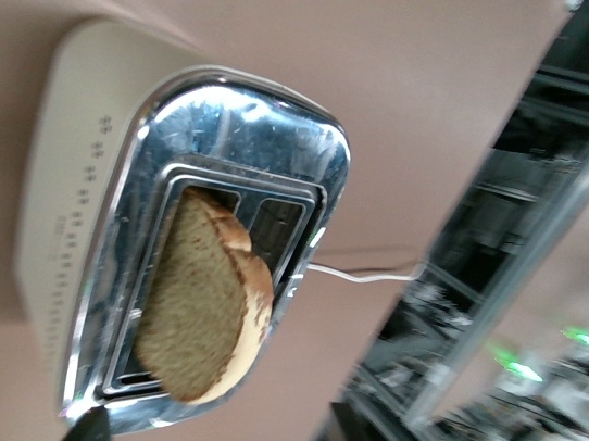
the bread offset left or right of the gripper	1.1 cm to the left
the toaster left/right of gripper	left
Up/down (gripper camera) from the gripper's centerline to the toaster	up
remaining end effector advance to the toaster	4.8 cm
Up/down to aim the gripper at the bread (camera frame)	up
